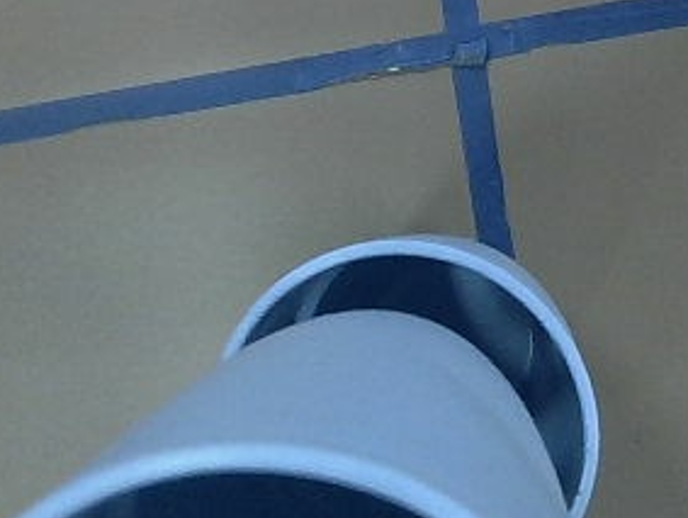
- the surface at (x=178, y=195) z-depth: 33.6 centimetres
- the surface at (x=606, y=366) depth (from camera): 31.9 centimetres
- distance the surface at (x=229, y=115) to the surface at (x=448, y=229): 7.1 centimetres
- the surface at (x=448, y=229) camera depth: 32.3 centimetres
- real distance the surface at (x=69, y=154) to the surface at (x=606, y=366): 16.7 centimetres
- the surface at (x=674, y=276)–the surface at (x=178, y=195) distance: 14.5 centimetres
- depth of the surface at (x=69, y=154): 34.0 centimetres
